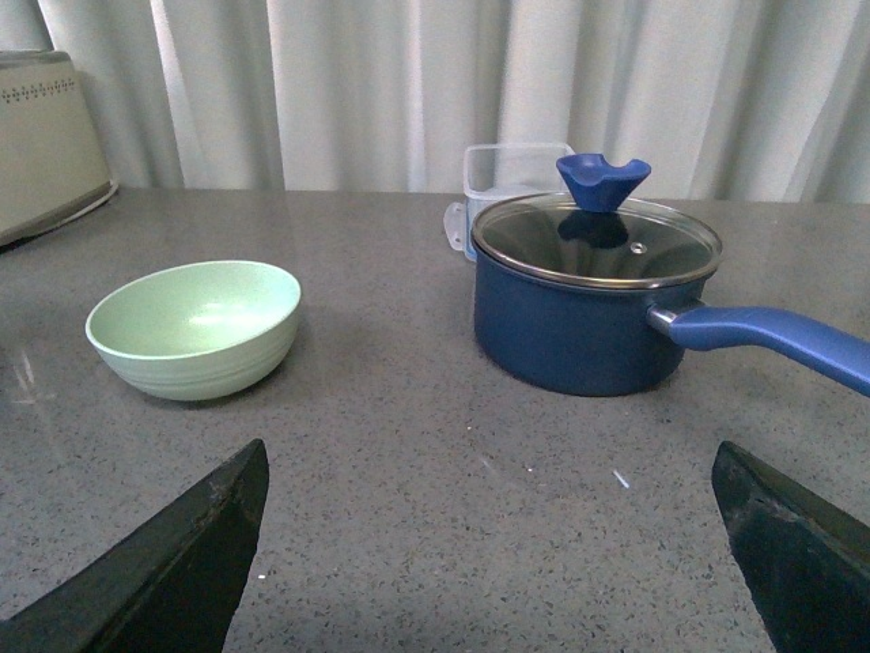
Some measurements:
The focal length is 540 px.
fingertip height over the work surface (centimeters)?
15.6 centimeters
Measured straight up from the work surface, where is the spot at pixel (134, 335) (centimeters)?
3.0 centimeters
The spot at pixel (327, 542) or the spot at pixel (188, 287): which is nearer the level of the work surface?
the spot at pixel (327, 542)
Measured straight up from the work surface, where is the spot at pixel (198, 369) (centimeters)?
4.5 centimeters
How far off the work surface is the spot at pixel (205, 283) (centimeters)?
4.3 centimeters
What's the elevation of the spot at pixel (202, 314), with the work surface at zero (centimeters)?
2.2 centimeters
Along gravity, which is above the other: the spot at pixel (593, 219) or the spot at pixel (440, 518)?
the spot at pixel (593, 219)
